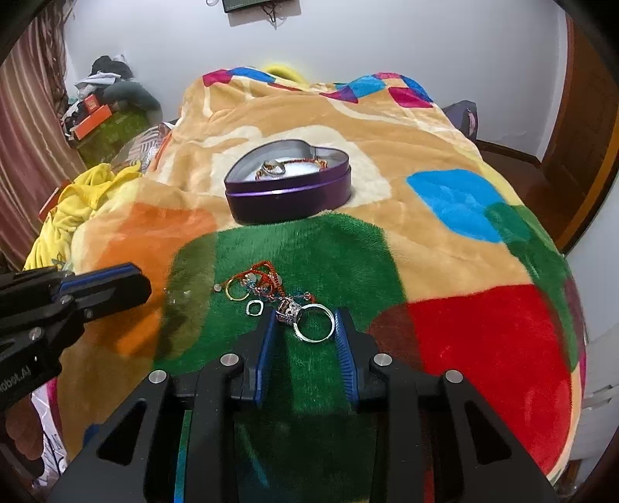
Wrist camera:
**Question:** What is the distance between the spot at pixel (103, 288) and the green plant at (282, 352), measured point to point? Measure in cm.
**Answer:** Not in this picture.

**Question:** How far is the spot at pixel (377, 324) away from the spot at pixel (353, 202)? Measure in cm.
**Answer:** 10.4 cm.

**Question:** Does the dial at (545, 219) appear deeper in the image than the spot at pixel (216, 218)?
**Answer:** No dial in this image.

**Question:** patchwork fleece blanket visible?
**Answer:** Yes.

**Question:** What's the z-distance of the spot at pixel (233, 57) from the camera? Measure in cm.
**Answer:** 103.3 cm.

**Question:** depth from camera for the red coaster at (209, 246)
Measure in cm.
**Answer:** Not visible.

